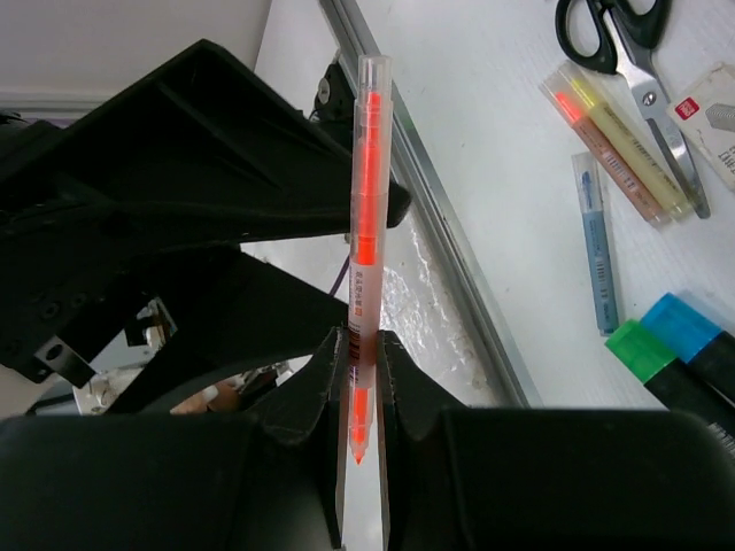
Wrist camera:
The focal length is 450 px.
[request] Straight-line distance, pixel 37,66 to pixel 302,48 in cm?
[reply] 35.8 cm
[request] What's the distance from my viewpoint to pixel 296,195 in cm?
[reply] 12.9 cm
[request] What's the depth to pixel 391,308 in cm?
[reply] 51.3 cm
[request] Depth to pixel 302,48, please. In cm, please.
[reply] 58.4 cm
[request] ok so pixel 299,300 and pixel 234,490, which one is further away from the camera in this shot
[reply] pixel 299,300
